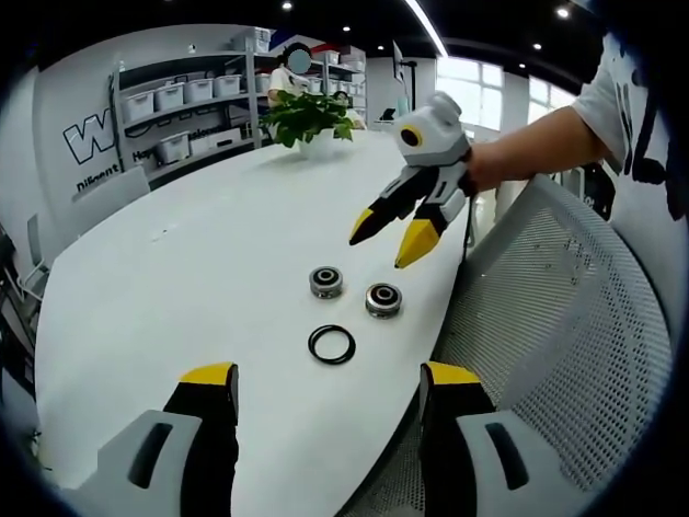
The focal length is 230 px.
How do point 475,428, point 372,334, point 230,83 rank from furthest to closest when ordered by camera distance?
point 230,83, point 372,334, point 475,428

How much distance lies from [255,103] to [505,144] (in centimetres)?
261.2

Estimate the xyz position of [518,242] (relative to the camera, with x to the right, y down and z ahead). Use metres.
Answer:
(0.220, -0.021, 0.234)

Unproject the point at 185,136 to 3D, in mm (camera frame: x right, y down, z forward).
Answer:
(-1535, -1198, 1641)

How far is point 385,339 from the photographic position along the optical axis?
0.759 feet

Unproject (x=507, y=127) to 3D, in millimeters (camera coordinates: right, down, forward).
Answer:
(3490, -2788, 3450)

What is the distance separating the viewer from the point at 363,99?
3867 mm

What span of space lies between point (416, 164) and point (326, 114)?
64.5 cm

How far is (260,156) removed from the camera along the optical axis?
3.372ft

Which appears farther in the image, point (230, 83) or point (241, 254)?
point (230, 83)

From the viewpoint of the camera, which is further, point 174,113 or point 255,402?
point 174,113

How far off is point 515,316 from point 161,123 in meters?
2.97

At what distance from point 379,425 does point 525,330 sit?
157 mm

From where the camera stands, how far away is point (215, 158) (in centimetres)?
225.9

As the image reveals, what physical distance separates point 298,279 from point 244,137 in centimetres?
279.9

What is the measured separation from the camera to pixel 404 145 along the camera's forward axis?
0.776ft

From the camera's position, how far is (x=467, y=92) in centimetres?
353.6

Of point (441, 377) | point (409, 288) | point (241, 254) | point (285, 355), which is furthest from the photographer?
point (241, 254)

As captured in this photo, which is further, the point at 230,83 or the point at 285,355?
the point at 230,83

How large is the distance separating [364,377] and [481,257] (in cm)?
24.3

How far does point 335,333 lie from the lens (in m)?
0.24

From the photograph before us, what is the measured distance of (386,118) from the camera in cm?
186.1

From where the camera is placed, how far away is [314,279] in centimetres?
27.7
